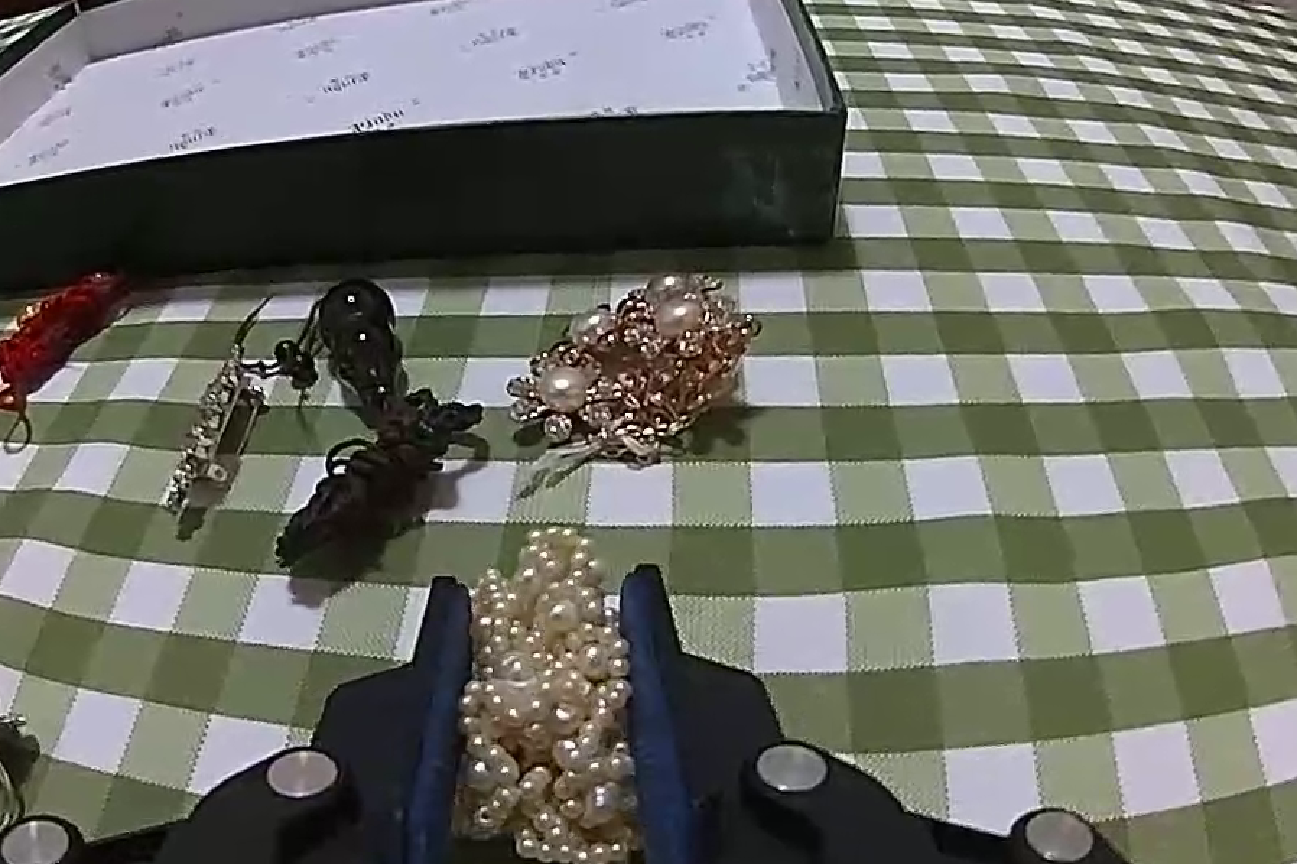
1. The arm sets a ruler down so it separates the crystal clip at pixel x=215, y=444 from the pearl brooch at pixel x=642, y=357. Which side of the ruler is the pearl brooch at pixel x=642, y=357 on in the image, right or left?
right
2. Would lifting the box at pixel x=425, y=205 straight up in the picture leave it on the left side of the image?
yes
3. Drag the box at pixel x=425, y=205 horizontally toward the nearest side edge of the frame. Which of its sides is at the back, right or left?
right
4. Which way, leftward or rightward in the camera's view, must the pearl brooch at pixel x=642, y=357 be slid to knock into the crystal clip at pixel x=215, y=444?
leftward
